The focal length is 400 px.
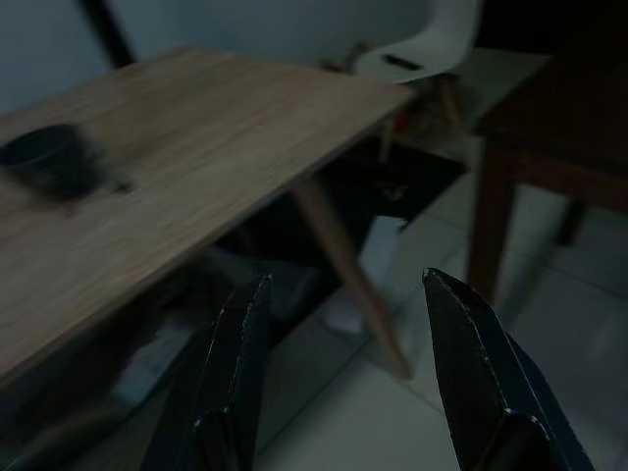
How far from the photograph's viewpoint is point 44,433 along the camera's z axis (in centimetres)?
58.0

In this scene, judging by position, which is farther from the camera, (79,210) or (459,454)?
(79,210)

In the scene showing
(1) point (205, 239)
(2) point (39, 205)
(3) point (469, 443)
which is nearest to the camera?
(3) point (469, 443)

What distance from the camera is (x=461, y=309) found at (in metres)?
0.086

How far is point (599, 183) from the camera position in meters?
0.399

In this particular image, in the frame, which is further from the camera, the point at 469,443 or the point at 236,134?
the point at 236,134

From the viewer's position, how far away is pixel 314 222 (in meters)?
0.624

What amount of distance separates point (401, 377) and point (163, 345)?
1.781 ft

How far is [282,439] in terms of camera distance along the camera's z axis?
2.869ft

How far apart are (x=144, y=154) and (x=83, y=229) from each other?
0.140 meters

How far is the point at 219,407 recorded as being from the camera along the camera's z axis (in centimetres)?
6.5

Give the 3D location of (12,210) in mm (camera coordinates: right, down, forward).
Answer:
(-359, -28, 468)

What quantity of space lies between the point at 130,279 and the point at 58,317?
6.2cm

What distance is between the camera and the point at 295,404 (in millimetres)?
928

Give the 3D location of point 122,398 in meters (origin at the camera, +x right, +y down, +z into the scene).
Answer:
(-0.300, 0.251, 0.609)

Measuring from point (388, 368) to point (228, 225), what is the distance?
71.1cm

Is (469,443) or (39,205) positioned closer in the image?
(469,443)

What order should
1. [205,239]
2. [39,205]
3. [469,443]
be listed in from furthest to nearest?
[39,205]
[205,239]
[469,443]

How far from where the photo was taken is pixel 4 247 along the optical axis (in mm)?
417

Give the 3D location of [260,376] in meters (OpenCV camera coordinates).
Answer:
(-0.013, 0.032, 0.091)

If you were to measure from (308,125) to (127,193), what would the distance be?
8.82 inches

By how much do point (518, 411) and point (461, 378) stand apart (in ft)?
0.059

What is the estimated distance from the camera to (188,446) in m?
0.061
